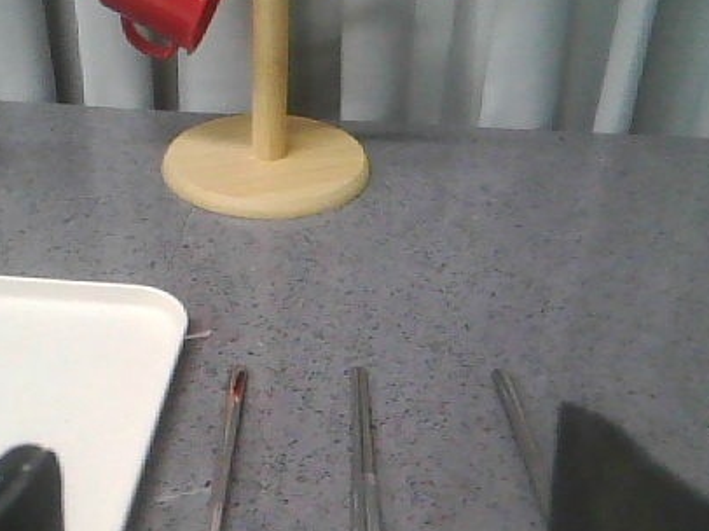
Q: depth from camera for the spot at column 491, row 103
A. 322 millimeters
B. 148 millimeters
C. 700 millimeters
D. 68 millimeters
A: C
Q: Which of the spot at column 624, row 126 or the table near column 619, row 287 is the shorter distance from the camera?
A. the table near column 619, row 287
B. the spot at column 624, row 126
A: A
Q: Compute the depth of the spot at column 322, row 369 in camera coordinates.
A. 268 millimeters
B. 438 millimeters
C. 164 millimeters
D. 100 millimeters
A: B
Q: From the spot at column 102, row 360, how far is the table near column 619, row 287?
A. 738 millimeters
B. 299 millimeters
C. 470 millimeters
A: B
Q: What's the camera's distance to the spot at column 250, row 91?
A. 1490 millimeters
B. 712 millimeters
A: B
Q: Please report the distance between the lens and the spot at column 158, row 462.
A. 177 millimeters
B. 378 millimeters
C. 83 millimeters
D. 39 millimeters
A: B
Q: What is the true 3D distance from the spot at column 378, row 226 to the spot at column 491, row 103?
A. 478 millimeters
B. 196 millimeters
C. 306 millimeters
A: B
